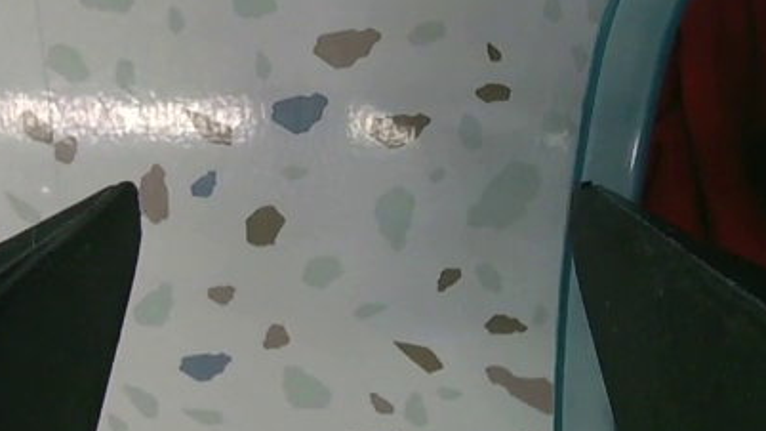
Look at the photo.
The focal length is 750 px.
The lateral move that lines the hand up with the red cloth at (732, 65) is 83 millimeters to the right.
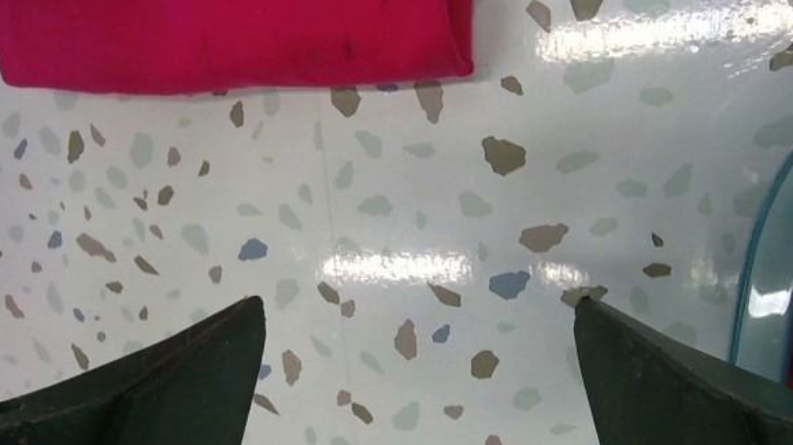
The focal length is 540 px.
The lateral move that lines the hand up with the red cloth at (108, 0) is 149 millimeters to the left.
